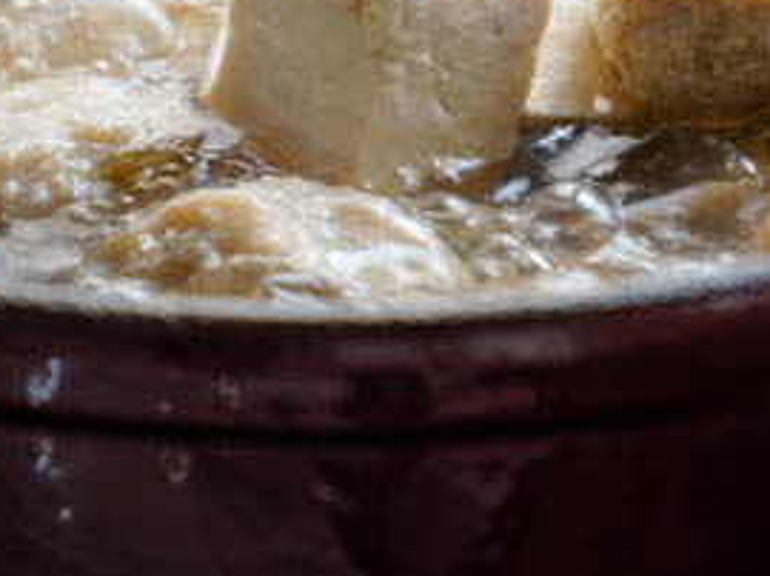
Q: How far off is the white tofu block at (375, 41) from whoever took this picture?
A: Looks like 36cm.
